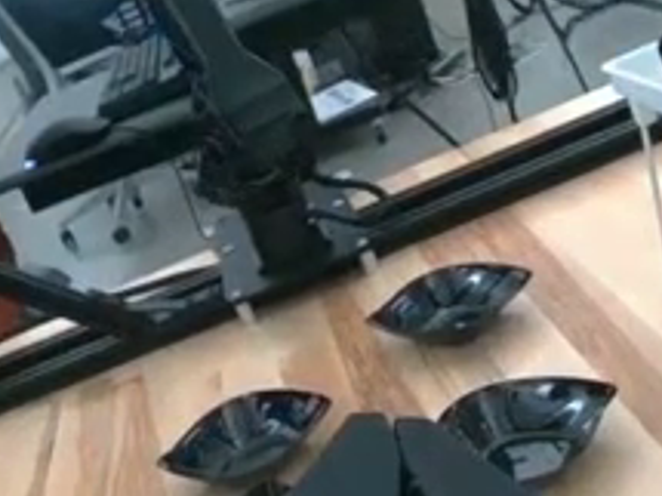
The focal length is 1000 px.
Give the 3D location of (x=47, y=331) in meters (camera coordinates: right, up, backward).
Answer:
(-0.255, -0.075, -0.885)

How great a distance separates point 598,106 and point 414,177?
0.176 metres

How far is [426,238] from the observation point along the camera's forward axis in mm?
808

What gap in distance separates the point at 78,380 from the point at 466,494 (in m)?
0.762

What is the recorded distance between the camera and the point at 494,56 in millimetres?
1703

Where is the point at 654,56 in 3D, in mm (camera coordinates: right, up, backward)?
(163, 96, -512)

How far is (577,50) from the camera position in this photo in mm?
3318

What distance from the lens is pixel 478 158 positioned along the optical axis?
0.893 metres

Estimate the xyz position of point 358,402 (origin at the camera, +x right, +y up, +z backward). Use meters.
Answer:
(0.017, -0.096, -0.622)

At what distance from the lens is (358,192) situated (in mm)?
898

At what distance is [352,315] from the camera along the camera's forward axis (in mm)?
738

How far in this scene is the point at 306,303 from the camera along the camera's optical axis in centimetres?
78.5

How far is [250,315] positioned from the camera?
79.5cm

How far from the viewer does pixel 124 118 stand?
48.04 inches

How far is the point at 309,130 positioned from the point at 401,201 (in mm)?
118
